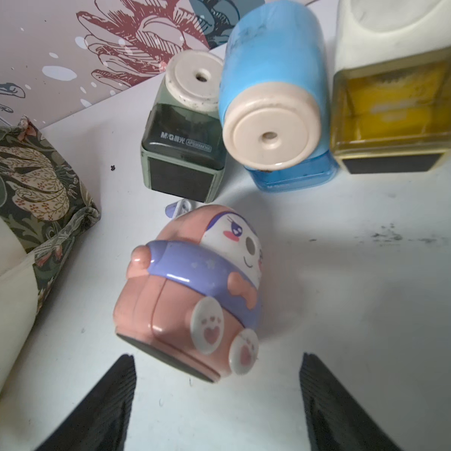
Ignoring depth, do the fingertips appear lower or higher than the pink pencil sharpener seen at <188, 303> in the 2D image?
lower
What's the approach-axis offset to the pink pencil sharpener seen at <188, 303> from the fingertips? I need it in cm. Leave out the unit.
1.5
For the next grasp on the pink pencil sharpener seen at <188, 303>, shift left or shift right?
left
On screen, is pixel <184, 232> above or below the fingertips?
above
